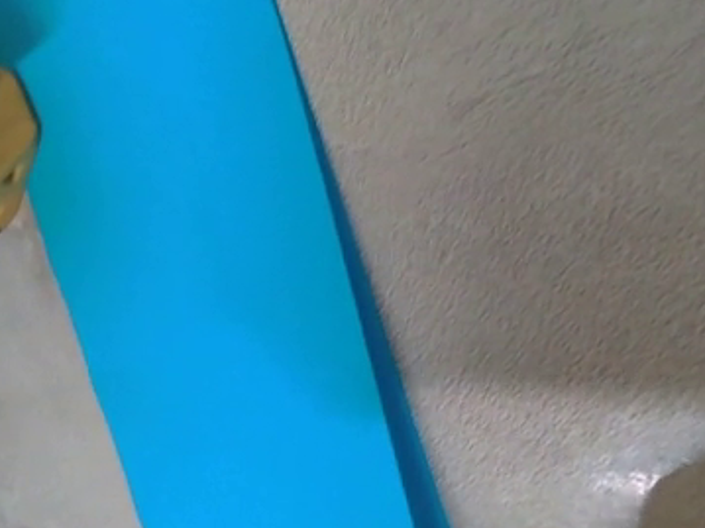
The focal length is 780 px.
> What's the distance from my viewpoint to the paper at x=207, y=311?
Around 14.2 cm
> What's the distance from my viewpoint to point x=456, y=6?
Around 8.7 cm
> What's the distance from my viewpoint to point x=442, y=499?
Around 11.3 cm
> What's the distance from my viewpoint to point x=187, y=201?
Around 13.5 cm
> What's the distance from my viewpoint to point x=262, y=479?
Around 14.7 cm
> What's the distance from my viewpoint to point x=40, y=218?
Around 17.9 cm
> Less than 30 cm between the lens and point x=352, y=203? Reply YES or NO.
YES
